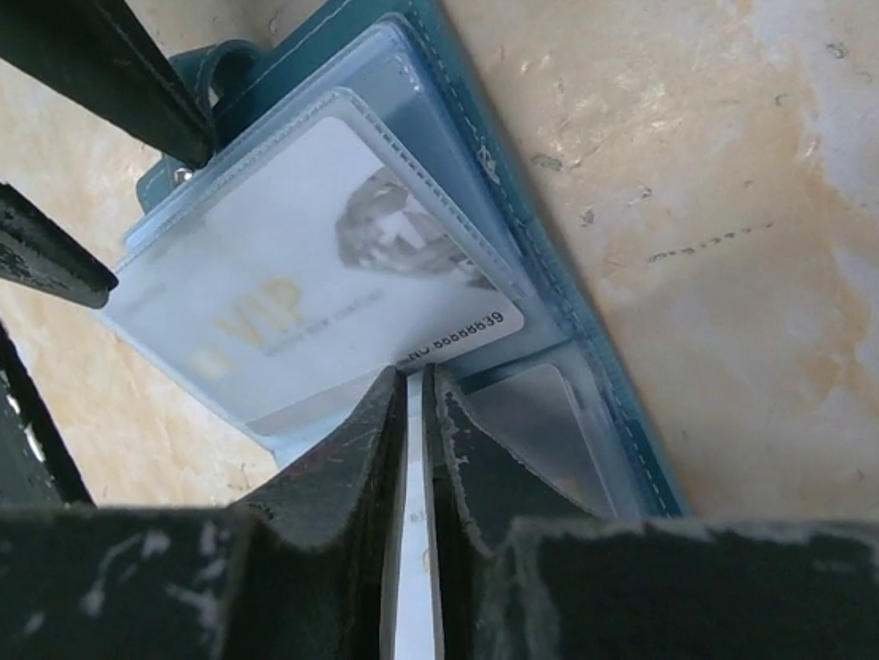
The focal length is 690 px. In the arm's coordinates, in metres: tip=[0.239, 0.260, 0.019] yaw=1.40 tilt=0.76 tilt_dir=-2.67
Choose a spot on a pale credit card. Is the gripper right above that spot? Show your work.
Pale credit card: at (308, 283)
Where the gripper would land: (431, 367)
Gap right in the image ≈ -0.015 m
Gap up in the image ≈ 0.024 m
Image right, in the arm's axes = (cos(yaw), sin(yaw)) = (cos(1.40), sin(1.40)) = (0.170, 0.985)
Image up, in the arm's axes = (-sin(yaw), cos(yaw)) = (-0.985, 0.170)
Move = gap right × image right + gap up × image up = -0.015 × (0.170, 0.985) + 0.024 × (-0.985, 0.170) = (-0.026, -0.011) m
Target = tip + move = (0.239, 0.260) + (-0.026, -0.011) = (0.213, 0.249) m
Distance to move = √((-0.026)² + (-0.011)²) = 0.028 m
Lined up (within 0.02 m)? 0.028 ≥ 0.02, so no
